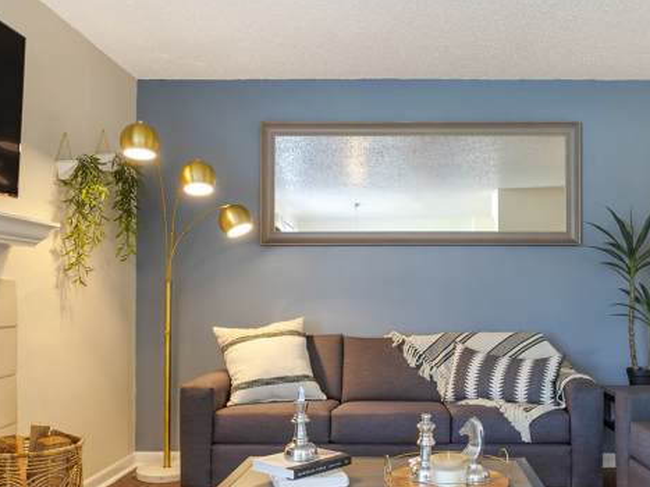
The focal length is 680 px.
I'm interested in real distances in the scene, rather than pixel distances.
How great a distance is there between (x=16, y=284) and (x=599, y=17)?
9.23 ft

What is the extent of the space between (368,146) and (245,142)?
730mm

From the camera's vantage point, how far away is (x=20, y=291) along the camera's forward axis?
9.80 feet

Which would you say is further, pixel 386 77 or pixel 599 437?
pixel 386 77

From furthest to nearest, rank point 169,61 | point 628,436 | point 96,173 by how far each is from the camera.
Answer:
1. point 169,61
2. point 96,173
3. point 628,436

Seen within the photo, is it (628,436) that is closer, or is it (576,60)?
(628,436)

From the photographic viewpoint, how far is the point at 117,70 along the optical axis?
4.04 metres

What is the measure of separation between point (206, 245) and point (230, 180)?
0.41 meters

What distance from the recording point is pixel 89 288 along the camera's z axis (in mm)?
3590

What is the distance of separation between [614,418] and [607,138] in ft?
5.83

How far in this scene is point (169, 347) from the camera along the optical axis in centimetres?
397

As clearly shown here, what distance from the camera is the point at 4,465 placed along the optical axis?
8.00 ft

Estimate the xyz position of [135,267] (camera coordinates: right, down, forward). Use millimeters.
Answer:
(-1096, 155, 4172)

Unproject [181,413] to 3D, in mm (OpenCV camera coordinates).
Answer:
(-643, 785, 3157)

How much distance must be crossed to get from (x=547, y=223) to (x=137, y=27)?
8.00 ft

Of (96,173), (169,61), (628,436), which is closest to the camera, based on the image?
(628,436)

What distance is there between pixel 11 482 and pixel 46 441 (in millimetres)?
252

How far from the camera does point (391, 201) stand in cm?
409

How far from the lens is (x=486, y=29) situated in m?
3.34

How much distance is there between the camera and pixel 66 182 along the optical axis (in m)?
3.31

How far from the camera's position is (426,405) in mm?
3304

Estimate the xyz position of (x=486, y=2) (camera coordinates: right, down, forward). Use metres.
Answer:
(0.72, -1.06, 3.03)

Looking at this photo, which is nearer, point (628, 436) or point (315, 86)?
point (628, 436)
